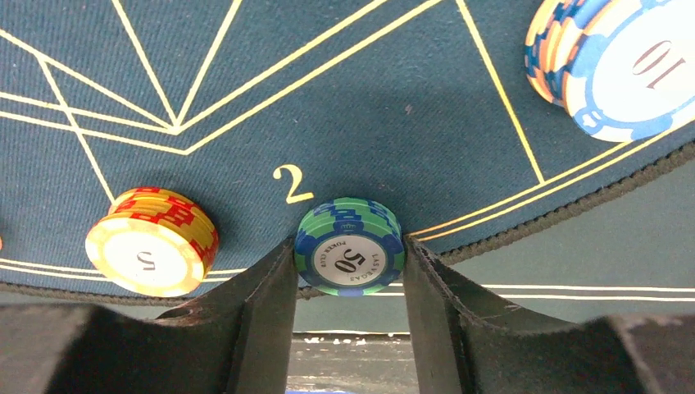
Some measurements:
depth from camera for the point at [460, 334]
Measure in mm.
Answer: 71 millimetres.
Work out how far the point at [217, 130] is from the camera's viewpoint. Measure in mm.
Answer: 117 millimetres.
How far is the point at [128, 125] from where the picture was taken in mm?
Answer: 116 millimetres.
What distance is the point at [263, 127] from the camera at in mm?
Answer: 116 millimetres.
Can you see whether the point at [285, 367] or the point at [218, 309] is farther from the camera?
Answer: The point at [285, 367].
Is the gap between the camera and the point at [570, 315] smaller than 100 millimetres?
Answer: No.
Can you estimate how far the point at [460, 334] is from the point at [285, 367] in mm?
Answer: 66 millimetres.
